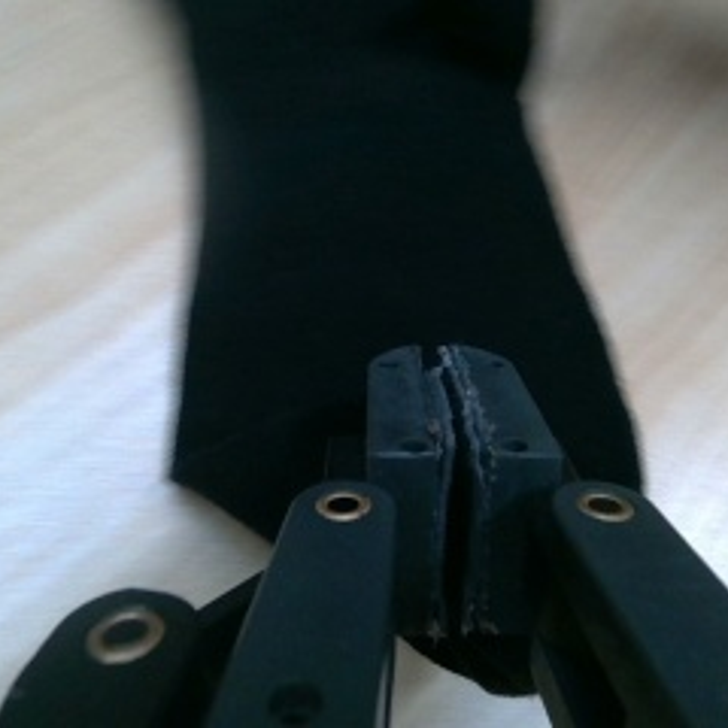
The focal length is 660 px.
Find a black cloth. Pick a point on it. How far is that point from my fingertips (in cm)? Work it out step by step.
Where the fingertips would meet: pixel (426, 408), depth ≈ 11.4 cm
Black cloth: pixel (380, 235), depth ≈ 14.6 cm
Forward = object depth − fingertip depth = 14.6 − 11.4 = 3.2 cm
Right of the fingertips ≈ -0.7 cm
Down from the fingertips ≈ -3.6 cm
Distance = √(forward² + right² + down²) = √(3.2² + (-0.7)² + (-3.6)²) = 4.9 cm
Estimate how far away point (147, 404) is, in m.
0.13
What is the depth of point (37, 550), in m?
0.11
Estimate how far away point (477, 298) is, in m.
0.14
